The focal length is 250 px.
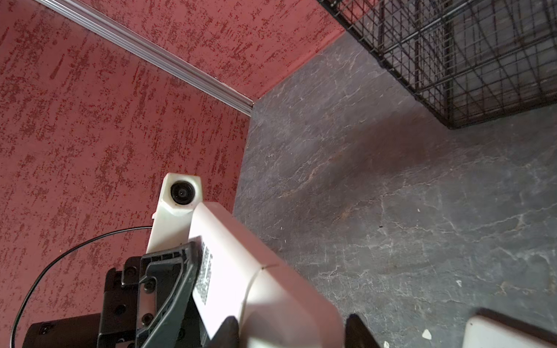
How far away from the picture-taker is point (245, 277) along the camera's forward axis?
9.9 cm

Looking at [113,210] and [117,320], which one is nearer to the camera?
[117,320]

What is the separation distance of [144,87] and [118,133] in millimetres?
135

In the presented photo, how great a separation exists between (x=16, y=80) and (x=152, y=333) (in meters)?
0.64

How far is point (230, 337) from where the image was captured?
87mm

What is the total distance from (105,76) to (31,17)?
0.16 meters

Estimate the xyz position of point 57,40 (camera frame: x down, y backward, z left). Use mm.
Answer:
(-273, -583, 485)

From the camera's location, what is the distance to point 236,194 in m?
0.77

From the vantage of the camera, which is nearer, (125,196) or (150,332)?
(150,332)

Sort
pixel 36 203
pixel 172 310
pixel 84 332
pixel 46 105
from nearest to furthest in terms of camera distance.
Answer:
pixel 172 310 < pixel 84 332 < pixel 36 203 < pixel 46 105

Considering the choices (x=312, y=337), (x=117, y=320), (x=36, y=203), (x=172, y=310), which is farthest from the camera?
(x=36, y=203)

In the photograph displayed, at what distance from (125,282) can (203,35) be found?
0.59 meters

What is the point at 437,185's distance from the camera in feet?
0.90

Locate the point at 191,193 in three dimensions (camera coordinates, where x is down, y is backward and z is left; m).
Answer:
(0.018, -0.237, 0.082)

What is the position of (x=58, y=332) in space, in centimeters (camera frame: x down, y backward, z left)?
(12.3, -20.6, 18.0)

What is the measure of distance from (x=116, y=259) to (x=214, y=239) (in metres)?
0.57

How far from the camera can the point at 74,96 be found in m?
0.58

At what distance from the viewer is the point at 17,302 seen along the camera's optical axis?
0.47 meters

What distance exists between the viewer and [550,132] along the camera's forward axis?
0.21m

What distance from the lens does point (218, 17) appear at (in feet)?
1.87

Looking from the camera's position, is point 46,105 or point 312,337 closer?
point 312,337

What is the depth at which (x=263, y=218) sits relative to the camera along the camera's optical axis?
1.794 ft

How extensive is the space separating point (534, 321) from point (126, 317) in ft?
1.02
